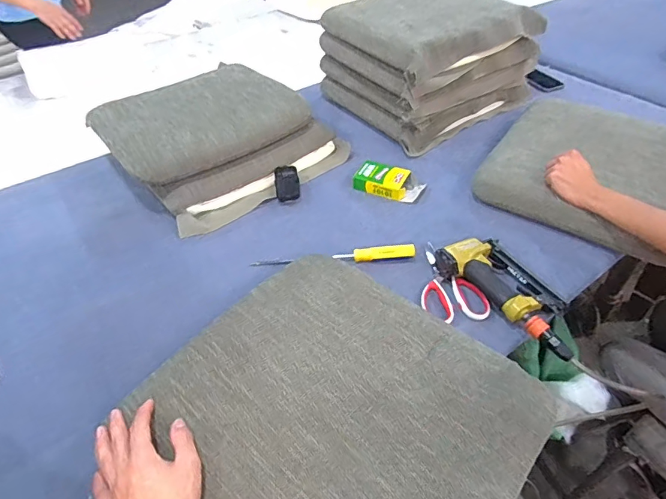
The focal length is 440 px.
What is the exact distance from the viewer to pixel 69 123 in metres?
1.624

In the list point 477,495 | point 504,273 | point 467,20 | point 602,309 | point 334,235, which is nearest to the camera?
point 477,495

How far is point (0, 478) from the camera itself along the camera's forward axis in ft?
1.922

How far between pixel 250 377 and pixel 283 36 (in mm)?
1925

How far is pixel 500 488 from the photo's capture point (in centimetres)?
49.3

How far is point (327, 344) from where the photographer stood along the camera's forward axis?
629 millimetres

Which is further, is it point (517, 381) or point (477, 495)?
point (517, 381)

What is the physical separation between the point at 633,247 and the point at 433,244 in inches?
13.55

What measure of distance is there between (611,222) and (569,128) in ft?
1.135

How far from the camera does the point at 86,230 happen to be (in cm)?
93.9

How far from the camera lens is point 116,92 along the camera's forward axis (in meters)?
1.727

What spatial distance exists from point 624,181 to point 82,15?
2.453 metres

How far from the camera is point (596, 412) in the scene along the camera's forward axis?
35.41 inches

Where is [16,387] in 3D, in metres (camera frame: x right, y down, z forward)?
(-0.468, 0.203, 0.682)

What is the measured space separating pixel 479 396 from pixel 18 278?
0.835 meters

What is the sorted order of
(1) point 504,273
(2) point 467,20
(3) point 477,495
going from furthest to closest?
(2) point 467,20
(1) point 504,273
(3) point 477,495

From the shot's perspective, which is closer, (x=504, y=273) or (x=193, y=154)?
(x=504, y=273)

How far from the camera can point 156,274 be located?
845mm

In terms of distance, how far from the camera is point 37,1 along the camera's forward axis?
1756 mm

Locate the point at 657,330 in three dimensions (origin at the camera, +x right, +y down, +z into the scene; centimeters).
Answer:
(80.9, 20.0, 109.0)

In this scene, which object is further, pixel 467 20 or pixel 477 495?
pixel 467 20

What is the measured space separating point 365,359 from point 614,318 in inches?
49.45

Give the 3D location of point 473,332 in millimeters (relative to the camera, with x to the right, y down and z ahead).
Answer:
(227, 132, 713)
